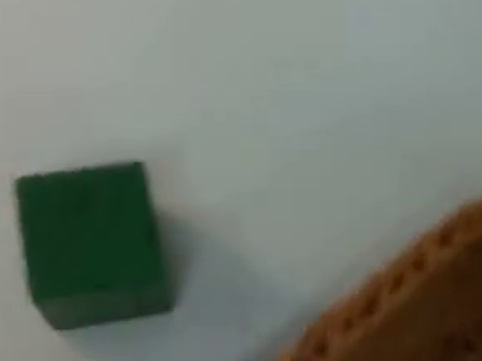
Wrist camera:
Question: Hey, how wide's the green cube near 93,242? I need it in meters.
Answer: roughly 0.049 meters

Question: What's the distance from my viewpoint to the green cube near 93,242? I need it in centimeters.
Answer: roughly 37.5 centimeters

